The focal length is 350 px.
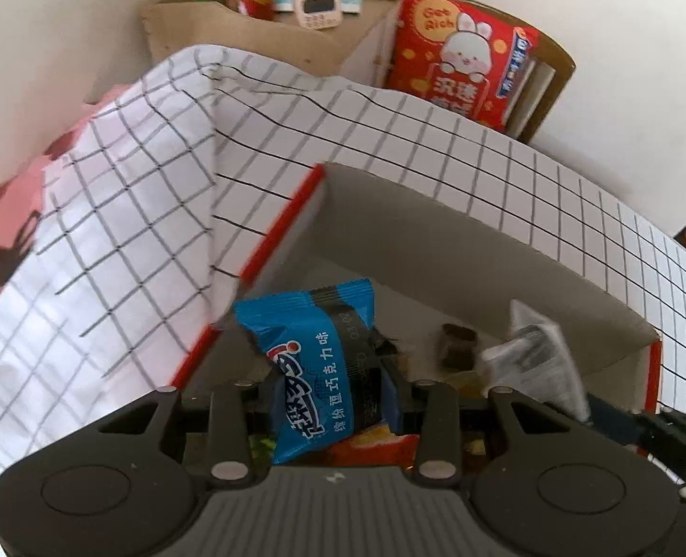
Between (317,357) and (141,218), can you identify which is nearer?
(317,357)

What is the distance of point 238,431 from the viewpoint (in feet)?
0.24

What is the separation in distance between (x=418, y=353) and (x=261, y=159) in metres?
0.24

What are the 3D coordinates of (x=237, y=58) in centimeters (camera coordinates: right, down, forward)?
(-13.2, -28.2, 37.6)

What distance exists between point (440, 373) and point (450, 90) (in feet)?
2.48

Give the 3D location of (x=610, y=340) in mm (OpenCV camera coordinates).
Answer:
(201, 45, 207)

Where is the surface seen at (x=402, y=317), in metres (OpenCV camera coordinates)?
(0.046, 0.031, 0.275)

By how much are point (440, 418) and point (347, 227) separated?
0.18 meters

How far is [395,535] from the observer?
4.4cm

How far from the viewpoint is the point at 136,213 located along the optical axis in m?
0.28

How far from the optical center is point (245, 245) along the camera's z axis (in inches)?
11.65

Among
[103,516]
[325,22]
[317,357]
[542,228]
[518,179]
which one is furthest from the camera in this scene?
[325,22]

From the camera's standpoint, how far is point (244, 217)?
1.014ft

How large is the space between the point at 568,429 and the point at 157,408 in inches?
4.12

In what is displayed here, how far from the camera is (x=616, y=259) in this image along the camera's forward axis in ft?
1.11

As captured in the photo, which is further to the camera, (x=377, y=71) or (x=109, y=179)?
(x=377, y=71)

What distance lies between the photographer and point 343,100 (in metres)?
0.39

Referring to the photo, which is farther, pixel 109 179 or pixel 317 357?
pixel 109 179

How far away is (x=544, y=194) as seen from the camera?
14.45 inches

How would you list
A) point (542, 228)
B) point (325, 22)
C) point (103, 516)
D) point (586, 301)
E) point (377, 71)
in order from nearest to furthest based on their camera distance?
point (103, 516)
point (586, 301)
point (542, 228)
point (325, 22)
point (377, 71)

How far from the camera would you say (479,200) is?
1.140 feet

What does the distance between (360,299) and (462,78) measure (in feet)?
2.64

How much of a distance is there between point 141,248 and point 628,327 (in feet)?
1.30
